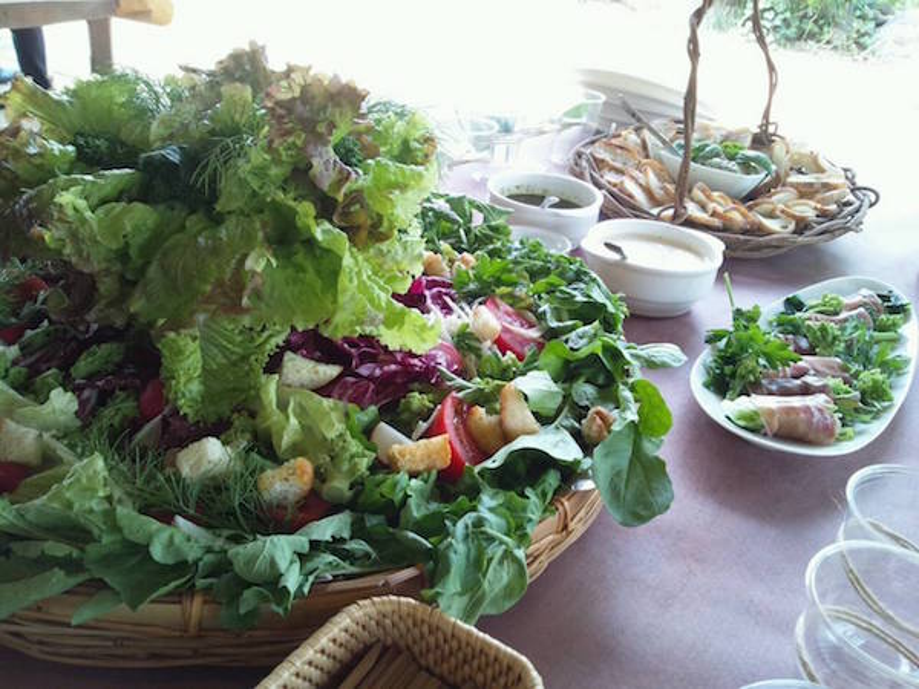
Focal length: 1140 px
Q: Longest dimension, the white bowl near x=657, y=277 vs the prosciutto wrapped vegetable near x=788, y=417: which is greater?
A. the white bowl B. the prosciutto wrapped vegetable
A: A
Q: How long is the small bowl of green sauce near x=547, y=202, as best you can tell?
A. 56.2 cm B. 6.6 cm C. 13.5 cm D. 27.5 cm
A: C
Q: Tell me the width of the sliced tomato near x=455, y=435 in the real world.
A. 3.3 cm B. 12.5 cm C. 6.5 cm
A: A
Q: Next: the white plate near x=861, y=431 or the small bowl of green sauce near x=547, y=202, which is closer to the camera?
A. the white plate B. the small bowl of green sauce
A: A
Q: Based on this photo, what's the distance between the white plate near x=861, y=431 and the white bowl near x=657, y=277?
A. 12.9 cm B. 26.9 cm C. 6.2 cm
A: B
Q: Quick check: width of the white plate near x=861, y=431?
A. 20.5 cm B. 7.4 cm C. 12.3 cm
A: A
Q: Please compare the prosciutto wrapped vegetable near x=788, y=417 and the white bowl near x=657, y=277 and say which is nearer to the camera.
A. the white bowl B. the prosciutto wrapped vegetable
A: B
